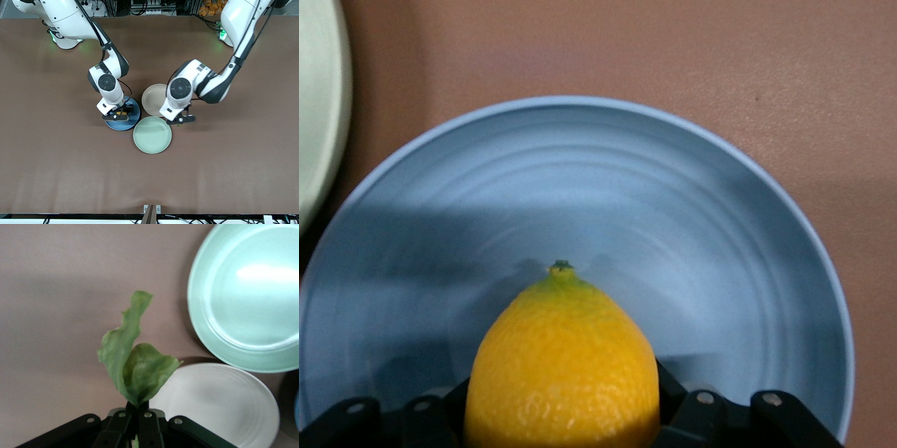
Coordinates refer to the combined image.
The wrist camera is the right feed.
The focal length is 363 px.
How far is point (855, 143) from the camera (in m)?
0.142
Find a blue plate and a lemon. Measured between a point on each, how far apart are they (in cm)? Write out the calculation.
Blue plate: at (579, 187), depth ≈ 13.5 cm
Lemon: at (565, 373), depth ≈ 9.1 cm
Offset in the image plane ≈ 5.2 cm
Depth offset = 13.5 − 9.1 = 4.4 cm
Total distance = √(offset in the image plane² + depth offset²) = √(5.2² + 4.4²) = 6.8 cm
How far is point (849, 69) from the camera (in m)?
0.139
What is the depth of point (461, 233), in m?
0.138
